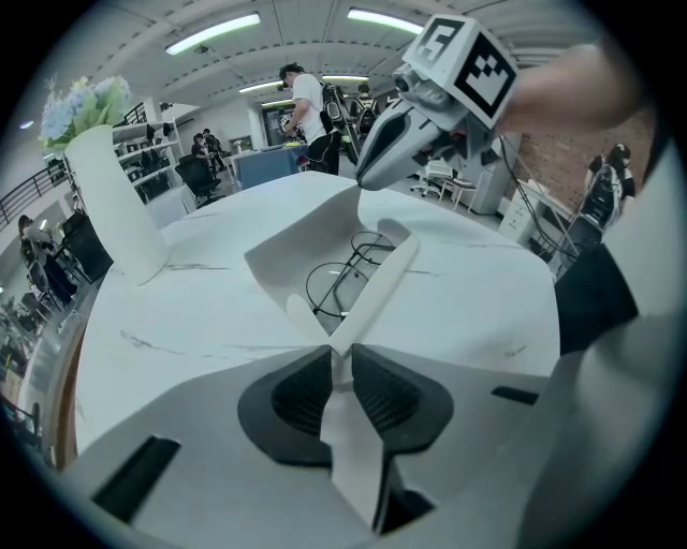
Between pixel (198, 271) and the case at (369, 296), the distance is twenty-three centimetres.
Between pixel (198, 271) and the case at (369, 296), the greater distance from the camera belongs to pixel (198, 271).
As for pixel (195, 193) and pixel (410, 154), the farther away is pixel (195, 193).
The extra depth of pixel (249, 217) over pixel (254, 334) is sixteen centimetres.
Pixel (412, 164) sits thirteen centimetres from the camera.
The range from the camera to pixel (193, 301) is fifteen centimetres.
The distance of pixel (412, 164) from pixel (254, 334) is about twenty-one centimetres.
